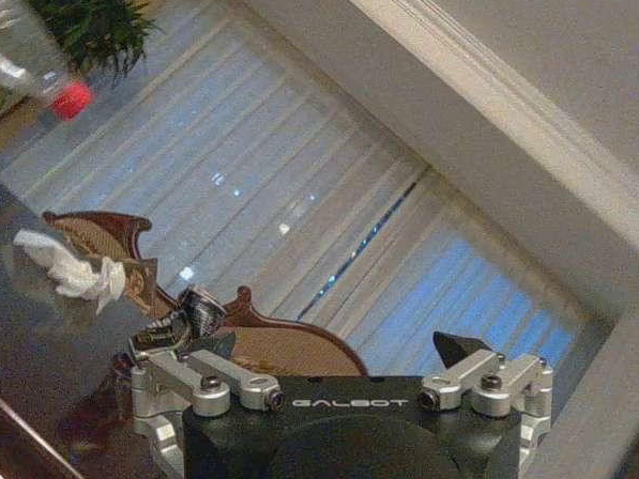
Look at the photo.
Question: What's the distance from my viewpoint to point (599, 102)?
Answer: 178 cm

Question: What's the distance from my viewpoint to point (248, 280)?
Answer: 258 cm

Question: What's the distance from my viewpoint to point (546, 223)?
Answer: 225 cm

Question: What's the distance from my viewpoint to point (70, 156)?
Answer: 257 cm

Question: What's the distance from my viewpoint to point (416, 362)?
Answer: 264 cm

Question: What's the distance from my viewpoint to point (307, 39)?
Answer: 253 cm

